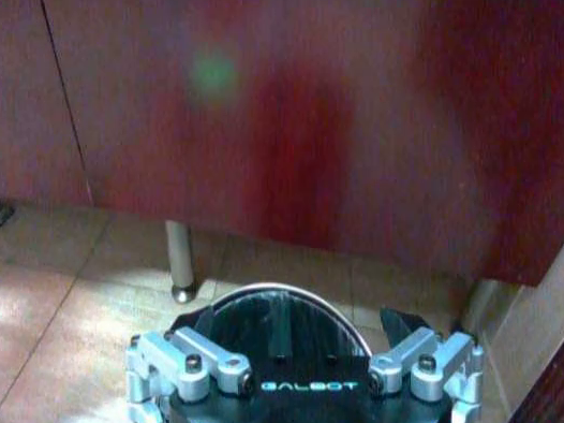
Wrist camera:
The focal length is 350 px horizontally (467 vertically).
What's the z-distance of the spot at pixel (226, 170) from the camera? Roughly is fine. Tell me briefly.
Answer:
51 cm or so.
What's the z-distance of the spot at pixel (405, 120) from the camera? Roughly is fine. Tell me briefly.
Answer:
45 cm or so.
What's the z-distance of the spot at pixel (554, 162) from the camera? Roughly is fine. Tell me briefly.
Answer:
45 cm or so.
